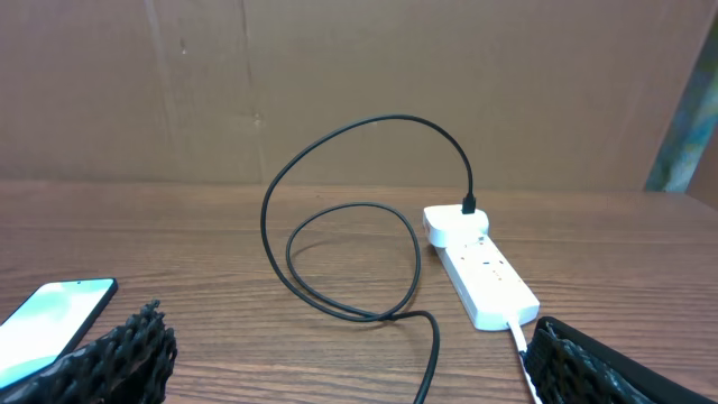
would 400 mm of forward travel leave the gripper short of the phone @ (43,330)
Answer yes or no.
no

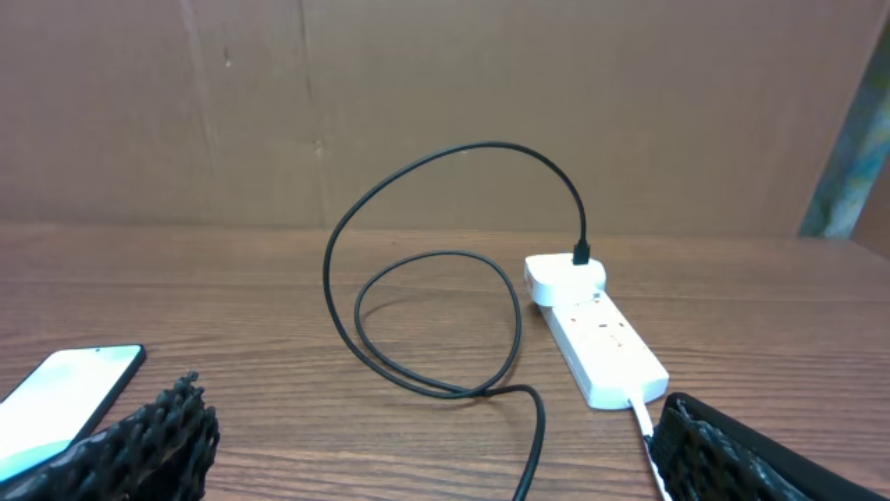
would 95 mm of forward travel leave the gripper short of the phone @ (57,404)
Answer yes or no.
yes

